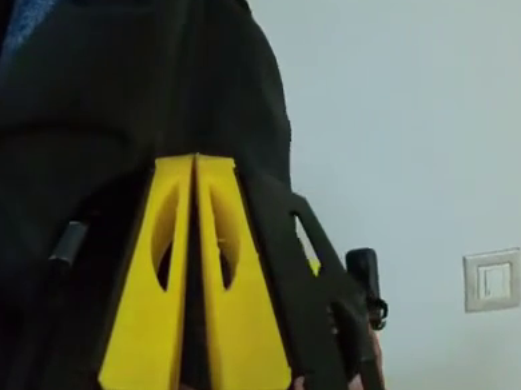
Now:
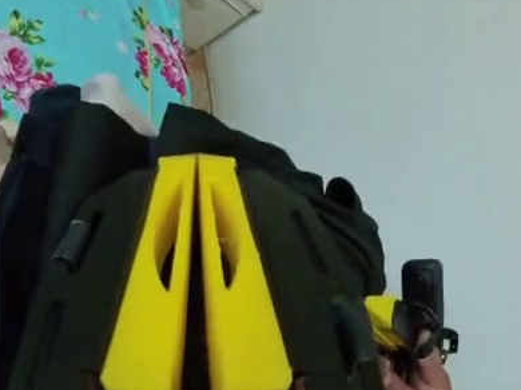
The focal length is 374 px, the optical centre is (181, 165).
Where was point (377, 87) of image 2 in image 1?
out of view
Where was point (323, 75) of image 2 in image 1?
out of view
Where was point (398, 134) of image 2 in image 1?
[314, 29]
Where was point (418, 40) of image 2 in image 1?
out of view
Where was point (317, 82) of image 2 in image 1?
out of view
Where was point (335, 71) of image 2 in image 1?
out of view
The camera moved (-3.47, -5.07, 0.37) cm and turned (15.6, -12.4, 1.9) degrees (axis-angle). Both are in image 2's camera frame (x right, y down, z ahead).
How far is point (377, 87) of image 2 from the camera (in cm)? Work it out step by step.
Match in image 1: out of view, so can't triangulate
Depth ≈ 113.3 cm
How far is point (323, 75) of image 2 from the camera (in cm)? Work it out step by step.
Match in image 1: out of view, so can't triangulate
Depth ≈ 130.5 cm
